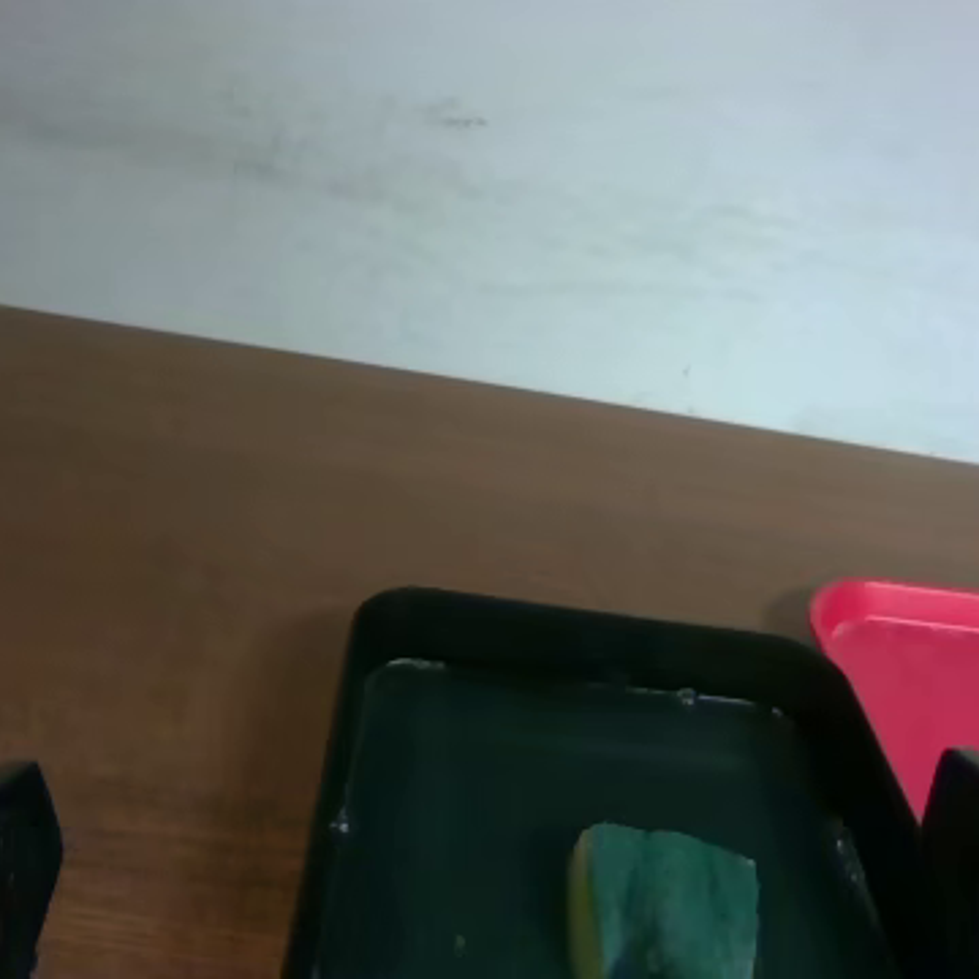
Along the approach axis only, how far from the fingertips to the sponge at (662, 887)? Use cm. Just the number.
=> 10.9
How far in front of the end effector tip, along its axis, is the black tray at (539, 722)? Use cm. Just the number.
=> 19.8
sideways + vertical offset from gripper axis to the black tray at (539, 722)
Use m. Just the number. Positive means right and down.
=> [+0.017, +0.159]
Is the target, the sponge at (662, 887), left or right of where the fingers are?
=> right
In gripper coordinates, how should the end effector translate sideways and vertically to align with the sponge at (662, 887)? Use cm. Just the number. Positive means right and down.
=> [+4.9, +14.5]
